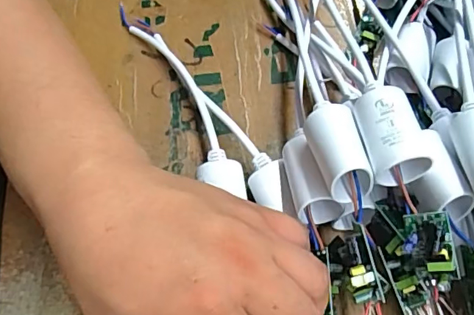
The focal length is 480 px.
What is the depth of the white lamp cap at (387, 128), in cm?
23.5
